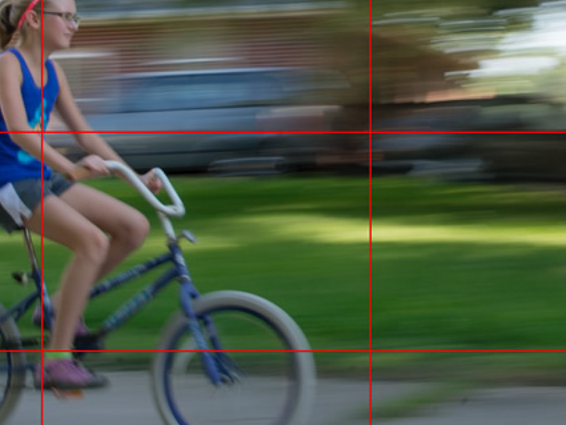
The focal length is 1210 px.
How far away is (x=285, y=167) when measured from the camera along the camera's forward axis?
13381 millimetres

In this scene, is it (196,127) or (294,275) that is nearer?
(294,275)

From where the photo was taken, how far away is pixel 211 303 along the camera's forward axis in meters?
4.42

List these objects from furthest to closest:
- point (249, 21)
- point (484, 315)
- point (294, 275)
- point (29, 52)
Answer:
point (249, 21) > point (294, 275) > point (484, 315) > point (29, 52)

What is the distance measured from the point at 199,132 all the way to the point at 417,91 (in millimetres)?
2151

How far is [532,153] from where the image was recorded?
12.9 meters

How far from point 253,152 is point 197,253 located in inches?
158

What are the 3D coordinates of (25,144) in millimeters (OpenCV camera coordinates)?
(-925, -245, 4312)

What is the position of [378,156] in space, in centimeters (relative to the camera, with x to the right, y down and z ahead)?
(108, -63, 1375)

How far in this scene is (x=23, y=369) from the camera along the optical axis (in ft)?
15.1

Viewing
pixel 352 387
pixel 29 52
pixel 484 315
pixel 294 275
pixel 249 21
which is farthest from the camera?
pixel 249 21

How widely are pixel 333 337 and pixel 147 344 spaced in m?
1.02

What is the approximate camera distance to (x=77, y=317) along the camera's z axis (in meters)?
4.52

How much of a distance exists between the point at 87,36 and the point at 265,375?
6.90 meters

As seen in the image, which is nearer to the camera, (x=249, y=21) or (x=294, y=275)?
(x=294, y=275)

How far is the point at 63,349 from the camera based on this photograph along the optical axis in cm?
452

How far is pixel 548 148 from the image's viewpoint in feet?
41.8

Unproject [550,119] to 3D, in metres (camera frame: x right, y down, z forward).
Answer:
(2.58, -0.90, 11.87)

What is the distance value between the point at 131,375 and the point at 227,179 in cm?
691

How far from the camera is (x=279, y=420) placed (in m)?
4.47

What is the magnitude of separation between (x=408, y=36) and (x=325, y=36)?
69 centimetres

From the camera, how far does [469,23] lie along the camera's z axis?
33.0 ft
